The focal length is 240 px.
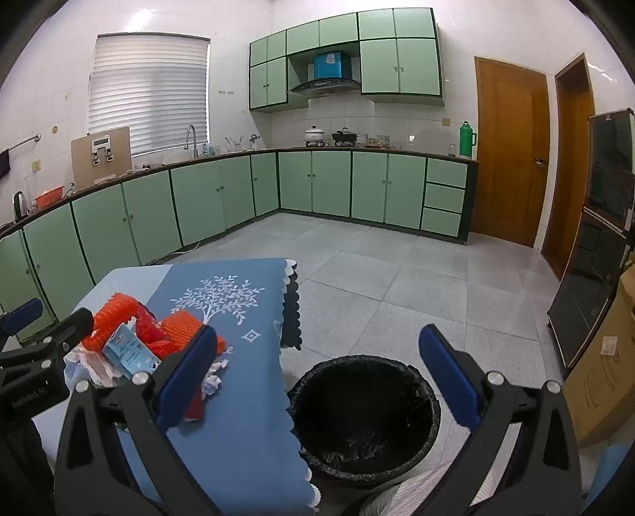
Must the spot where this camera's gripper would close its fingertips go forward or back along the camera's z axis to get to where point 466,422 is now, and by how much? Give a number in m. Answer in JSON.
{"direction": "back", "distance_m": 0.067}

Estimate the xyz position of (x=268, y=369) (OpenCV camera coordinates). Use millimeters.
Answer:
(-72, 157, 320)

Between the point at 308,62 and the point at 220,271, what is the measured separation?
3.038 meters

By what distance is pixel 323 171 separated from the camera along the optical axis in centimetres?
241.2

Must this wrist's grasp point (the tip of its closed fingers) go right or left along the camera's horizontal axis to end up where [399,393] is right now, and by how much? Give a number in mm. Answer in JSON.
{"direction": "right", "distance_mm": 207}

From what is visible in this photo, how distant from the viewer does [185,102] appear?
74.23 inches

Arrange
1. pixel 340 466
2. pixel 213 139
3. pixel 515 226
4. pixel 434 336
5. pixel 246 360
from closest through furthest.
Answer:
pixel 434 336, pixel 246 360, pixel 340 466, pixel 515 226, pixel 213 139

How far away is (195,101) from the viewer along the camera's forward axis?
197.1cm

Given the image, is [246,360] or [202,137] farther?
[202,137]

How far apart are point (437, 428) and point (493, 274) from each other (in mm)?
1543

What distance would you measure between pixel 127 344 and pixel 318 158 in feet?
8.033

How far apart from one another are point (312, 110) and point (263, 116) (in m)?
0.717

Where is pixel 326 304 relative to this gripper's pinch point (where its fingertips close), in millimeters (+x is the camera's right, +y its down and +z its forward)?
(36, 200, 1157)

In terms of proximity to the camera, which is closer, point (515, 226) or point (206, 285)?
point (206, 285)

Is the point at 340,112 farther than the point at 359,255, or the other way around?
the point at 340,112

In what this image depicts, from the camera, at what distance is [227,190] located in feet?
7.039

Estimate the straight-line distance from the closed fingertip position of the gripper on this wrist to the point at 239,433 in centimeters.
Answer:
21.5

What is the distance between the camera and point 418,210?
206.8cm

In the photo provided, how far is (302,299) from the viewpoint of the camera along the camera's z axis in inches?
52.40

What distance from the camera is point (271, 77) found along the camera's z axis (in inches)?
89.87

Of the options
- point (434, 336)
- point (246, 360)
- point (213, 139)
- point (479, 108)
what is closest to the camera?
point (434, 336)

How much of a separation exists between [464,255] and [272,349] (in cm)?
191.9

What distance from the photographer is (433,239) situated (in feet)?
6.781

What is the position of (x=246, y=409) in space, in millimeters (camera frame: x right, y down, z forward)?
(-92, 189, 256)

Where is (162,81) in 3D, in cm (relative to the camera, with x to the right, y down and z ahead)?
(-156.9, -178.4, 154.6)

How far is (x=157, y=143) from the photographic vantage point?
70.58 inches

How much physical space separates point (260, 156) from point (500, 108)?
8.693ft
